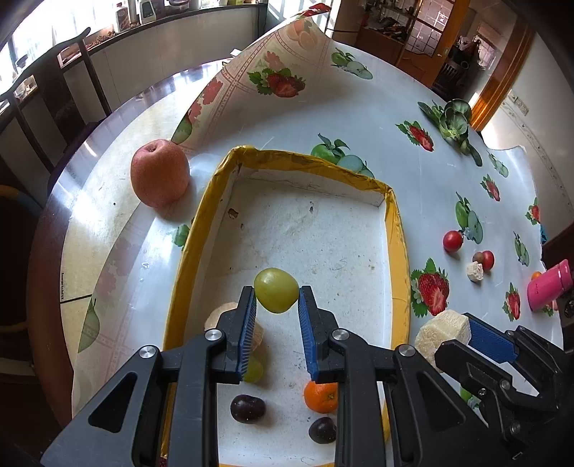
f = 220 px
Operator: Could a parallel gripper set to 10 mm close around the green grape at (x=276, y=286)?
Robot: nope
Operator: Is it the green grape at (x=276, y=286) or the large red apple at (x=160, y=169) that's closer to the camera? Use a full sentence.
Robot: Looking at the green grape at (x=276, y=286) and the large red apple at (x=160, y=169), what sits nearer the lens is the green grape.
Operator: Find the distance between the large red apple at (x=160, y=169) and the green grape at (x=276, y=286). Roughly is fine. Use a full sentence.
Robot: Measured point to point, the large red apple at (x=160, y=169) and the green grape at (x=276, y=286) are 16 cm apart.
